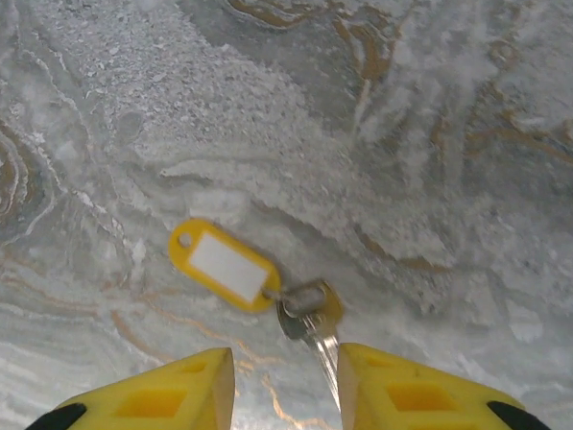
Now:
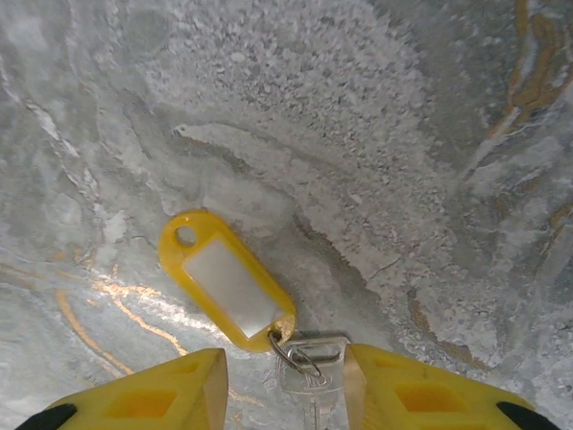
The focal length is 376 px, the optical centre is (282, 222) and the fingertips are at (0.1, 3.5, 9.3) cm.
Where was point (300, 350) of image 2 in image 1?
[292, 301]
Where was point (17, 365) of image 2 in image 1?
[95, 382]
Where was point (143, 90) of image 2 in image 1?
[135, 158]
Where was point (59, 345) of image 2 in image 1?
[120, 355]
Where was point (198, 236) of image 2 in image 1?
[192, 238]
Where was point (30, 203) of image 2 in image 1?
[83, 253]
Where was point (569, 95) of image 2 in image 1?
[397, 59]
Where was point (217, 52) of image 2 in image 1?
[172, 120]
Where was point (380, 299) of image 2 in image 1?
[336, 241]
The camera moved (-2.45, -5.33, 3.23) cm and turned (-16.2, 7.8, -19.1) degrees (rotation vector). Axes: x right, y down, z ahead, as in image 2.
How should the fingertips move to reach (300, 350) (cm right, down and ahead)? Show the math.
Same point in image 1: (292, 301)
Lens distortion: small
Without the rotation = (292, 301) rotated by (16.2, -7.8, 19.1) degrees = (233, 186)
Disparity in y = 186 − 350 = -164 px
Pixels from centre = 186 − 222 = -36 px
Depth = (focal length × move down − pixels from centre × move ahead) ÷ disparity = (376 × (-5.33) − (-36) × 3.23) ÷ (-164) = (-2004.08 − (-116.28)) ÷ (-164) = -1887.8 ÷ (-164) = 11.5 cm
Right of the camera = (x − centre x) × depth ÷ focal length = (300 − 282) × 11.5 ÷ 376 = 0.6 cm
Down from the camera = (y − centre y) × depth ÷ focal length = (350 − 222) × 11.5 ÷ 376 = 3.9 cm
From the fingertips = (right, down, depth) − fingertips = (0.6, 3.9, 11.5) − (0.1, 3.5, 9.3) = (0.5, 0.4, 2.2) cm
Is that point where the fingertips would close? no
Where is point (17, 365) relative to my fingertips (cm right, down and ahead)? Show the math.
Same point in image 1: (95, 382)
Lens distortion: small
Without the rotation = (95, 382) rotated by (16.2, -7.8, 19.1) degrees = (12, 199)
Disparity in y = 199 − 365 = -166 px
Pixels from centre = 199 − 222 = -23 px
Depth = (focal length × move down − pixels from centre × move ahead) ÷ disparity = (376 × (-5.33) − (-23) × 3.23) ÷ (-166) = (-2004.08 − (-74.29)) ÷ (-166) = -1929.79 ÷ (-166) = 11.6 cm
Right of the camera ≈ -8.3 cm
Down from the camera ≈ 4.5 cm
From the fingertips = (right, down, depth) − fingertips = (-8.3, 4.5, 11.6) − (0.1, 3.5, 9.3) = (-8.4, 1.0, 2.3) cm
Is that point where the fingertips would close? no
